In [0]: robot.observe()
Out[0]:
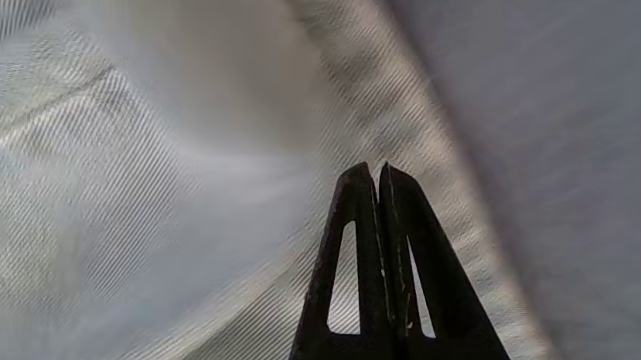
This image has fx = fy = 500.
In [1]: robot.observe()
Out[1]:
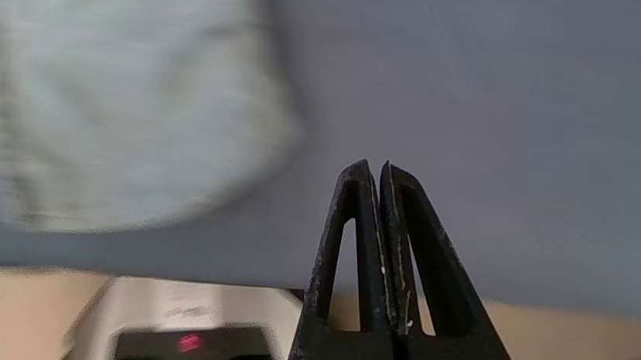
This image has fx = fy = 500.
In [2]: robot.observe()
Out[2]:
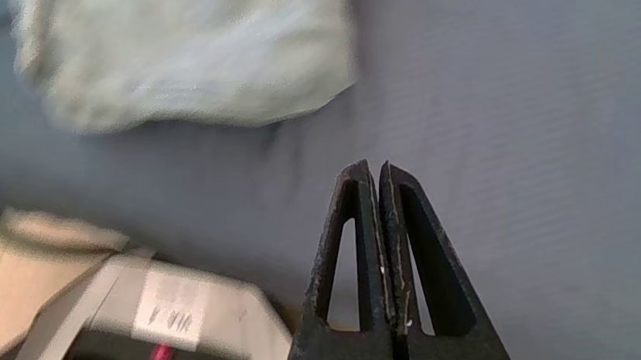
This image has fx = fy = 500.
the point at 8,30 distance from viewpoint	45.5 cm
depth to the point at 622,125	39.7 cm
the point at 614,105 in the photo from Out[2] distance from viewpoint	40.1 cm
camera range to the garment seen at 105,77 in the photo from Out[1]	44.9 cm
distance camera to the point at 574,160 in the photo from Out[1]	46.1 cm
